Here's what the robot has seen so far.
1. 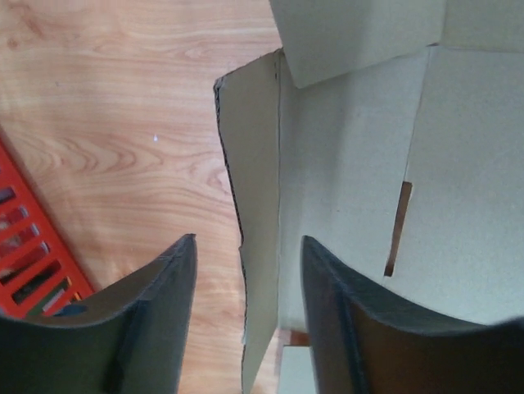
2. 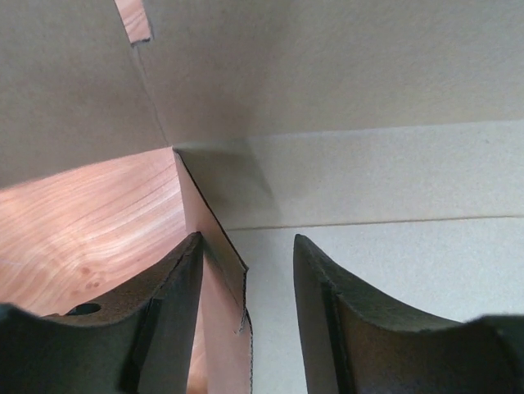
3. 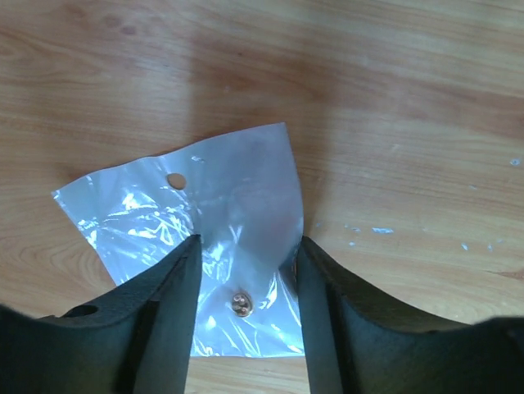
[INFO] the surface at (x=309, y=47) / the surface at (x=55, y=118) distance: 91 millimetres
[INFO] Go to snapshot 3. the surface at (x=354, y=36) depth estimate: 112 millimetres
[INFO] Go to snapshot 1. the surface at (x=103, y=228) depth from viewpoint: 248 millimetres
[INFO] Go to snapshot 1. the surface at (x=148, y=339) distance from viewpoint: 77 millimetres
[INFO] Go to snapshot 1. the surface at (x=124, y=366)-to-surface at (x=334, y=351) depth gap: 25 millimetres
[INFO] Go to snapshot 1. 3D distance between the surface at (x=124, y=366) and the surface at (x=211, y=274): 180 millimetres
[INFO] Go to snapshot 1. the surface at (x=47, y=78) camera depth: 209 millimetres
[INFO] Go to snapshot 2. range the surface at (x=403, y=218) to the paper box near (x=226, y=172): 107 millimetres
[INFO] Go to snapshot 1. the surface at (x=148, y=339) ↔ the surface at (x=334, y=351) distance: 45 millimetres
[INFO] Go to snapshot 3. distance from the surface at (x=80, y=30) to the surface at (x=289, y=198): 91 millimetres
